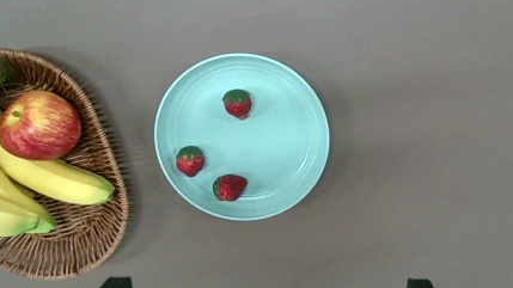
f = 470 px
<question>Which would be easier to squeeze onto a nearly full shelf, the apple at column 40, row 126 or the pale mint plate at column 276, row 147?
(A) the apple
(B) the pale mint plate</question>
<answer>(A)</answer>
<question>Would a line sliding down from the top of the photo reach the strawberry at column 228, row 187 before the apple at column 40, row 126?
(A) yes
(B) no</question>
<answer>(B)</answer>
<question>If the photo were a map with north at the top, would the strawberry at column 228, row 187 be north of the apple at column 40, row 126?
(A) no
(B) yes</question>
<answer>(A)</answer>
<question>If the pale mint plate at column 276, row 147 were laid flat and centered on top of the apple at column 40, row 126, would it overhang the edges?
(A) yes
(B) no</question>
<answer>(A)</answer>
